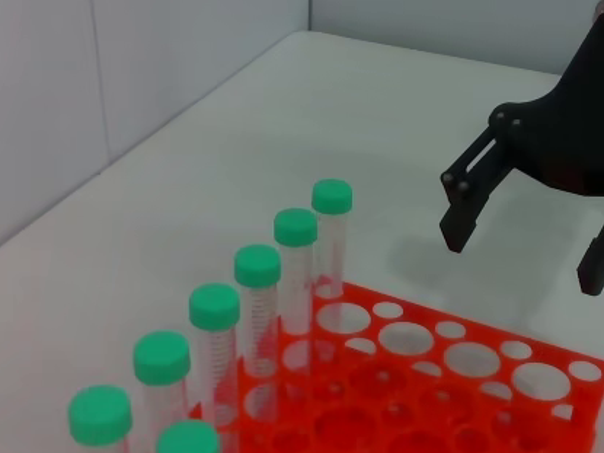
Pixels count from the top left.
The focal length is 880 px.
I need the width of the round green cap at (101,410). 2.0 cm
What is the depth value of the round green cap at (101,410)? 29.9 cm
